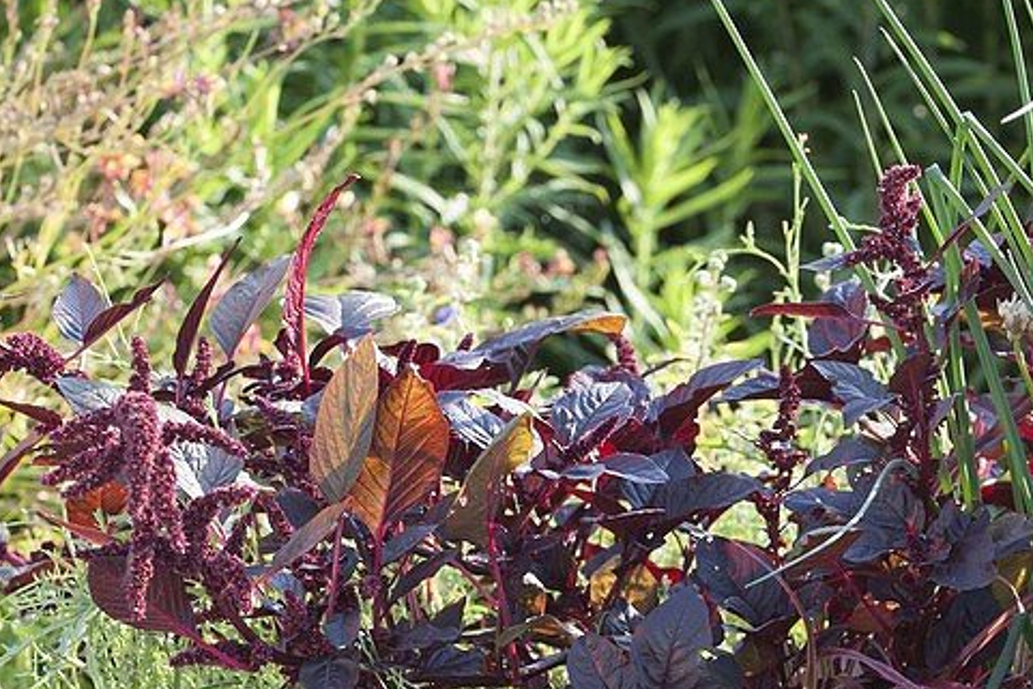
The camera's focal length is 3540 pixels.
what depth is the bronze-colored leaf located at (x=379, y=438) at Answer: roughly 5 feet
